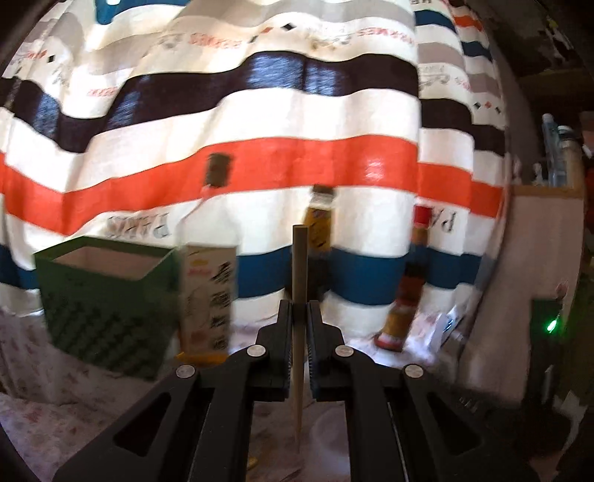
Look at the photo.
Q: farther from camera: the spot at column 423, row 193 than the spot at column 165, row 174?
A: Yes
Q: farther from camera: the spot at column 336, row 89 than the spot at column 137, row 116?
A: Yes
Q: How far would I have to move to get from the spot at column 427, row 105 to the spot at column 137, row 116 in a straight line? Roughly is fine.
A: ~0.45 m
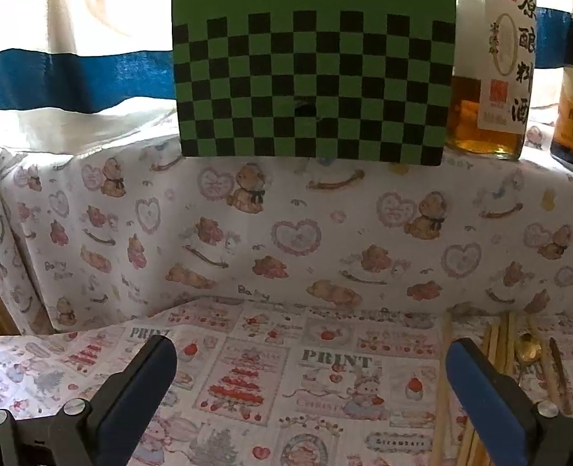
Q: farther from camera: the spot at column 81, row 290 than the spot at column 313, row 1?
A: Yes
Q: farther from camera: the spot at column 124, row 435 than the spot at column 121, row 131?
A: No
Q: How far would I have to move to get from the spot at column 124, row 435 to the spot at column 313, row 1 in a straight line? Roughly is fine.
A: ~0.21 m
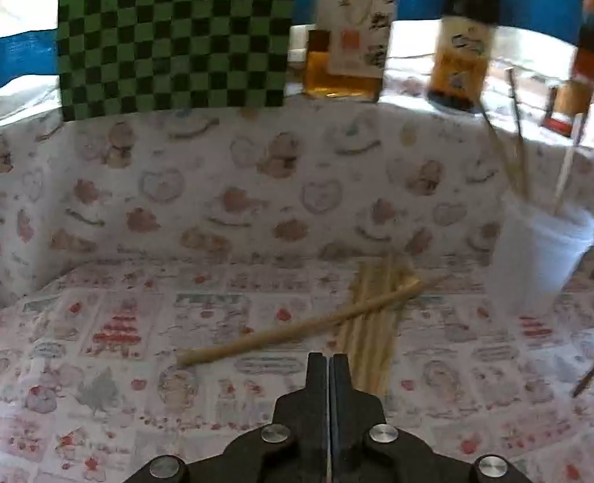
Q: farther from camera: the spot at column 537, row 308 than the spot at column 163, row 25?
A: Yes
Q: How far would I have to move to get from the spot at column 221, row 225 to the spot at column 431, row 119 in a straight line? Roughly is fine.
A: ~0.21 m
